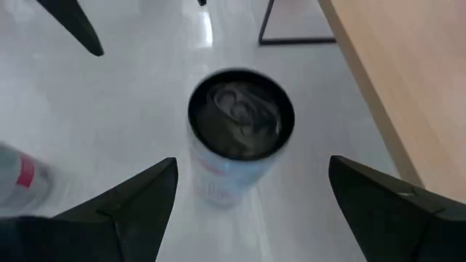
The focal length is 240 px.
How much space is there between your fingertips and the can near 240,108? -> Approximately 31 millimetres.
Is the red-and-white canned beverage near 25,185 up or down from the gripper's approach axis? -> Down.
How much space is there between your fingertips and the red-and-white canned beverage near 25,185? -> Approximately 213 millimetres.
